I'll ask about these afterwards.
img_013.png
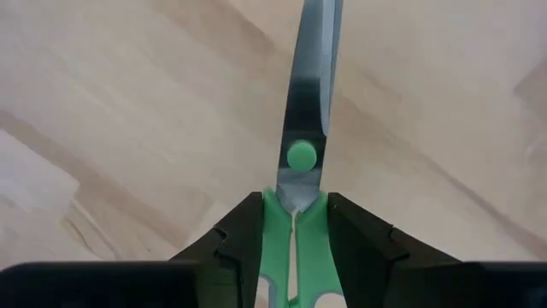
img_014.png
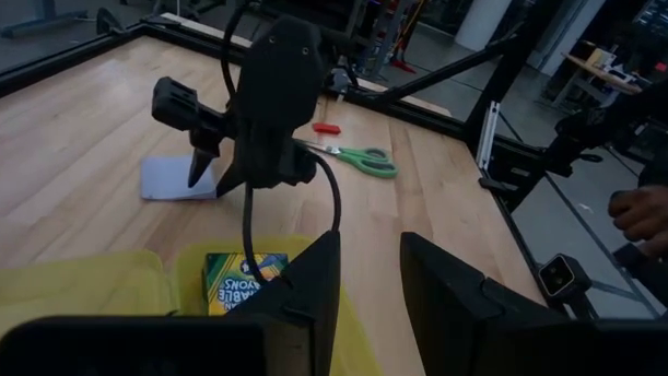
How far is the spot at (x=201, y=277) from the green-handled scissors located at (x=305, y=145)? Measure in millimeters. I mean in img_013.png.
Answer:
They're about 59 millimeters apart.
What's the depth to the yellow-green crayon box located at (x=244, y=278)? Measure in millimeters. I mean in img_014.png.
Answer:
It's 293 millimeters away.
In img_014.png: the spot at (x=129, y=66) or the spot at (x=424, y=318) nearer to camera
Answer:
The spot at (x=424, y=318) is closer to the camera.
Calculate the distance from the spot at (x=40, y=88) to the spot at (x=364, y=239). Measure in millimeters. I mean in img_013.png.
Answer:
~203 millimeters
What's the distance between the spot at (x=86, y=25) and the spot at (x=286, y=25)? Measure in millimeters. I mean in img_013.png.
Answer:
I'd say 111 millimeters.
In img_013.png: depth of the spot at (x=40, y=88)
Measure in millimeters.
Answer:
Around 169 millimeters.
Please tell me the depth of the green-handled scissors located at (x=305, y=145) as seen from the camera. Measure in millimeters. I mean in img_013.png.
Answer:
It's about 90 millimeters away.
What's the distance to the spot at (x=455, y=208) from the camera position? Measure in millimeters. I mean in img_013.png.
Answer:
Its depth is about 143 millimeters.
